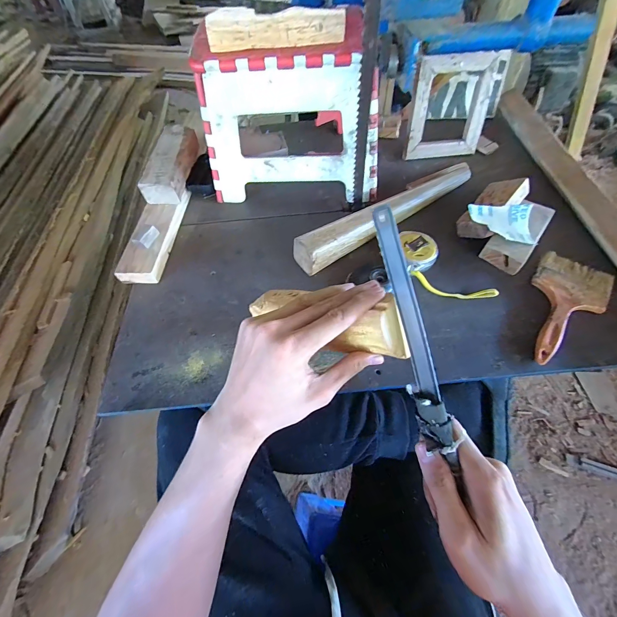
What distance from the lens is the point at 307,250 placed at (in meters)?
0.431

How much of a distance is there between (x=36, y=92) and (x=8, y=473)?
4.391 feet

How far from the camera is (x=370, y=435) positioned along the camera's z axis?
1.539ft

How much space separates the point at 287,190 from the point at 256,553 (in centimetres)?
58.0

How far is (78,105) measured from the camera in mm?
1476

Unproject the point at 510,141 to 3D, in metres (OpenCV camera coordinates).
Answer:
(0.429, -0.355, 0.645)

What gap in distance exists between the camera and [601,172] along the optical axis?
1.758 meters

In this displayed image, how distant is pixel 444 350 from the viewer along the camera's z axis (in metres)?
0.391

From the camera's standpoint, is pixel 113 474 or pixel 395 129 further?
pixel 113 474

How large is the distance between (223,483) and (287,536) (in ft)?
0.828

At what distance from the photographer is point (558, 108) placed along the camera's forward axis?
1.206 m

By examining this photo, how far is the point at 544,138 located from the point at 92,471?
1.493 meters

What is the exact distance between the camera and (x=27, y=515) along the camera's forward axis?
0.815 m

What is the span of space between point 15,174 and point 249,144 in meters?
1.146

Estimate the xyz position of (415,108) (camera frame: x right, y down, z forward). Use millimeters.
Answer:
(195, -364, 553)

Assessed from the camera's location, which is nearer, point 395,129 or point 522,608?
point 522,608

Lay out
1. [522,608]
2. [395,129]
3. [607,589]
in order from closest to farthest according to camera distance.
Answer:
1. [522,608]
2. [395,129]
3. [607,589]

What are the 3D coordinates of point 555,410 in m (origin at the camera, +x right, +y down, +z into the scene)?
(0.858, 0.352, 1.052)

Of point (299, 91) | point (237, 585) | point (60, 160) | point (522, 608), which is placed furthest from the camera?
point (60, 160)

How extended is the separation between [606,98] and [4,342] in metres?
2.744

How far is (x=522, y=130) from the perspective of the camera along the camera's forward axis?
61.7 cm

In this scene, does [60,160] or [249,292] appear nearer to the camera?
[249,292]

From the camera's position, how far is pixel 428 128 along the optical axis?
712 millimetres
